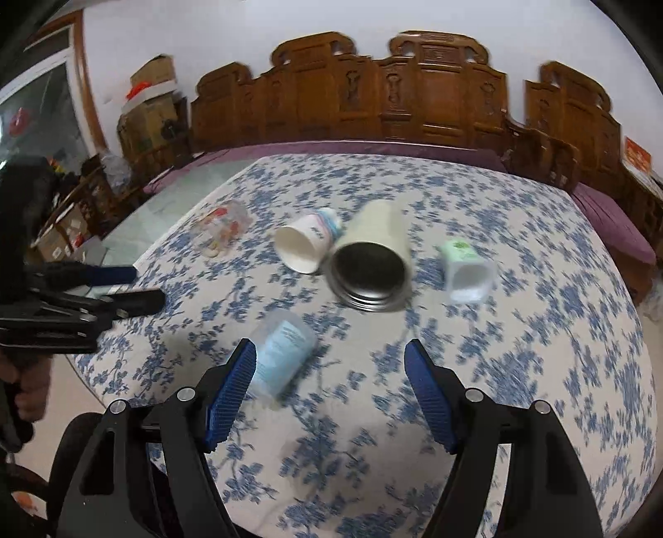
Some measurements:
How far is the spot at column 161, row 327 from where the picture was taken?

approximately 29.6 cm

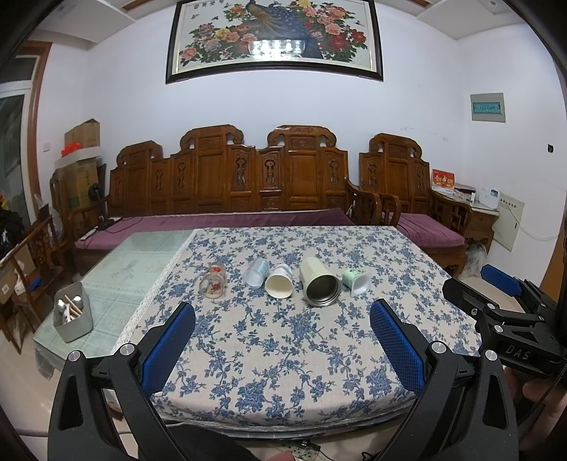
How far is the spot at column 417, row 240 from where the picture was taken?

approximately 111.3 cm

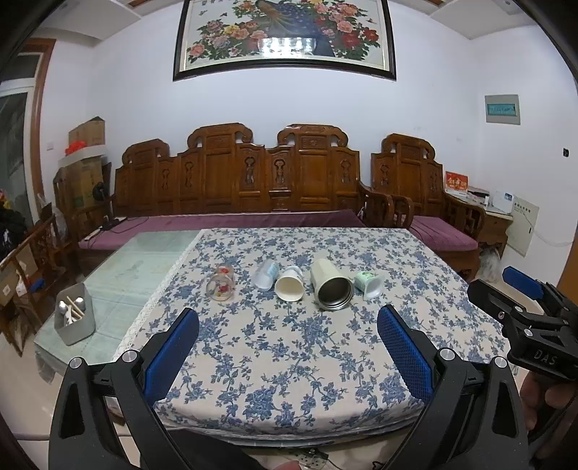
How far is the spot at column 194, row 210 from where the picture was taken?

approximately 159.8 cm

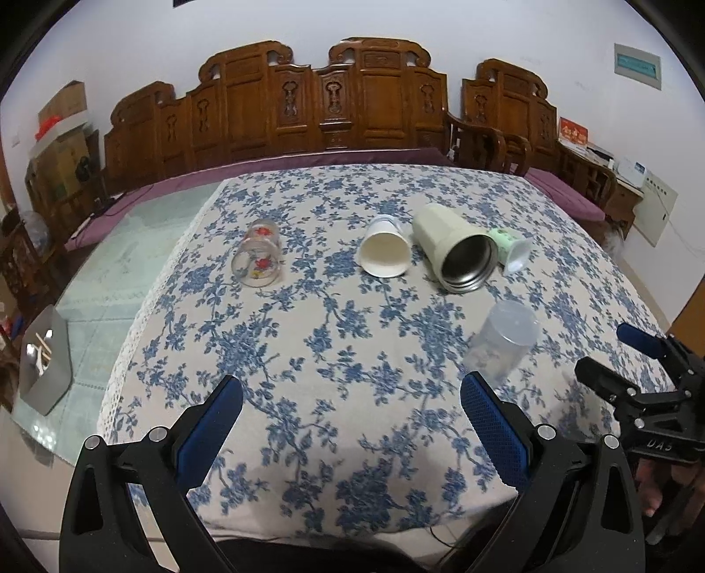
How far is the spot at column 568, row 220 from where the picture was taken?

approximately 54.5 cm

